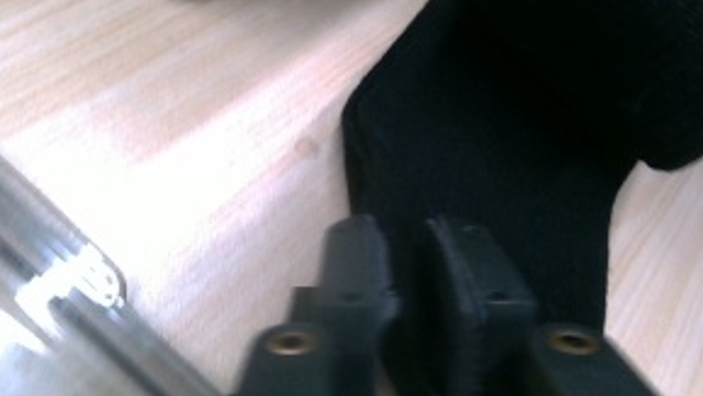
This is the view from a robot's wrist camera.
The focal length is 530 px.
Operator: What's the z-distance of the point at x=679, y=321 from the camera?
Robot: about 165 millimeters
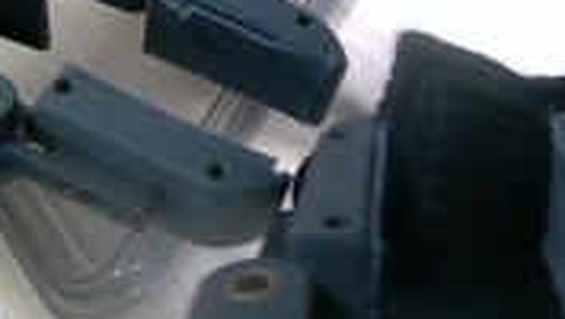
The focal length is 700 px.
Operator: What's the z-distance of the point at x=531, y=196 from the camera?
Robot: about 96 millimeters
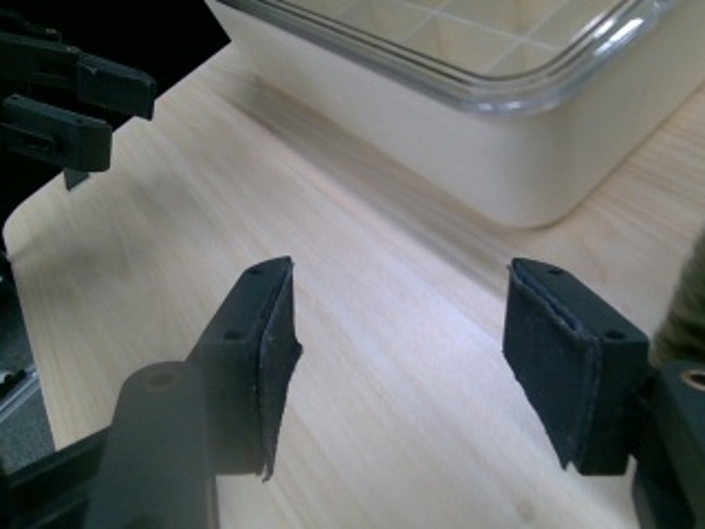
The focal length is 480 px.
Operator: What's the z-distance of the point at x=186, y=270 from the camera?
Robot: about 278 millimeters
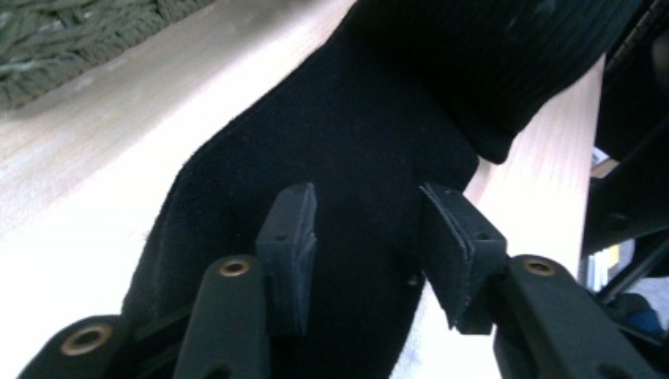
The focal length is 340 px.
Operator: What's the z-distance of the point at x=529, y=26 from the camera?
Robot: about 117 millimeters
